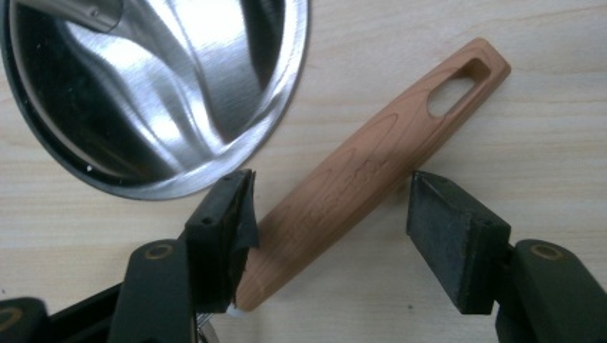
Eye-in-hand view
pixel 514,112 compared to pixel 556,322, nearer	pixel 556,322
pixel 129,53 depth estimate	13.5 centimeters
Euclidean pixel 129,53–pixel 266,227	9.7 centimeters
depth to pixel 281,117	12.6 centimeters
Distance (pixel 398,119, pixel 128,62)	11.7 centimeters
